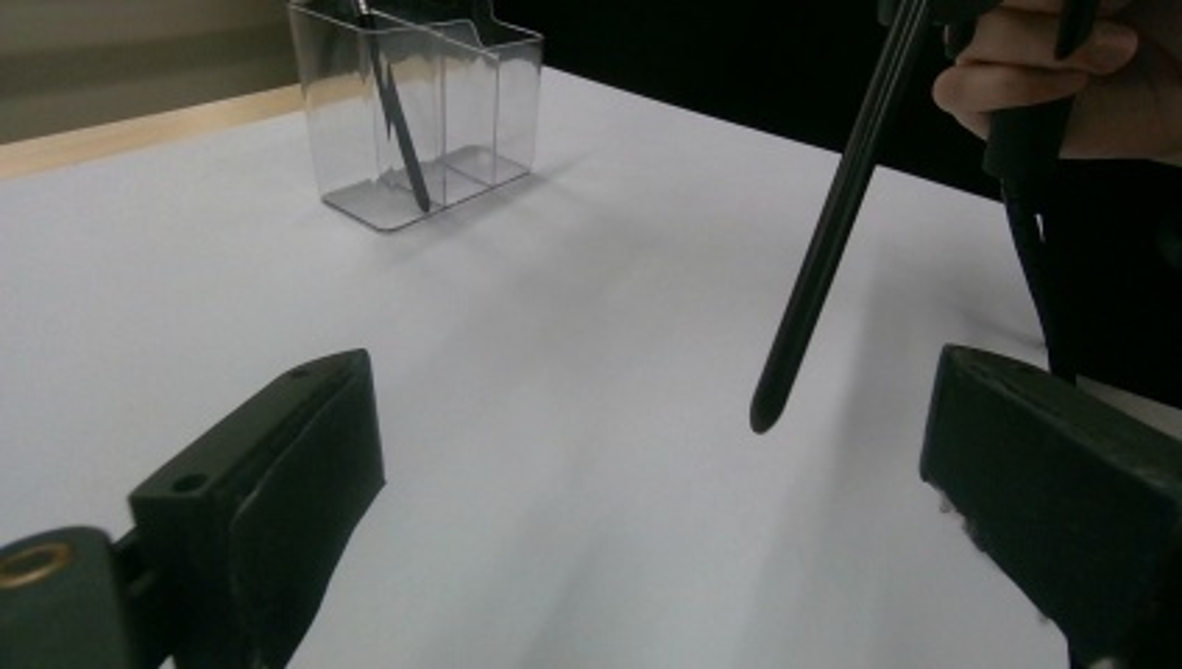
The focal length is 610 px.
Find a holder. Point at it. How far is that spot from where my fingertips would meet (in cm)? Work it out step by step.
Where the fingertips would meet: at (642, 375), depth ≈ 11.4 cm
Holder: at (419, 73), depth ≈ 28.7 cm
Forward = object depth − fingertip depth = 28.7 − 11.4 = 17.3 cm
Right of the fingertips ≈ -9.1 cm
Down from the fingertips ≈ -13.2 cm
Total distance = √(forward² + right² + down²) = √(17.3² + (-9.1)² + (-13.2)²) = 23.6 cm
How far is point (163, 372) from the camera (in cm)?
22.3
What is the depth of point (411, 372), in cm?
24.1
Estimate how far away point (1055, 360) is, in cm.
30.6
